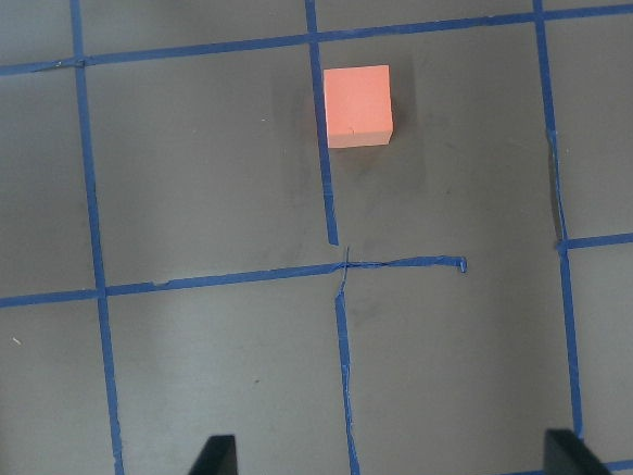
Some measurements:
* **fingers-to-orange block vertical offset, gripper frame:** 18 cm up
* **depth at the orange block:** 46 cm
